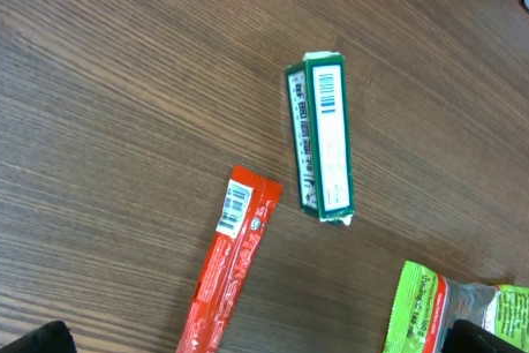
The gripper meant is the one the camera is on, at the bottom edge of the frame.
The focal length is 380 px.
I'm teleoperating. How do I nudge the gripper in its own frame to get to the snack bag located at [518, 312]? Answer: 23.1 cm to the right, 15.9 cm down, 19.0 cm forward
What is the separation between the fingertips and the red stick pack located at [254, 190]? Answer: 15.0 cm
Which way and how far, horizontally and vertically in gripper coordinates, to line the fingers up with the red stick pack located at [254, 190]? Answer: 0.5 cm to the left, 2.2 cm down
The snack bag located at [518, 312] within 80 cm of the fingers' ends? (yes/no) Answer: Yes
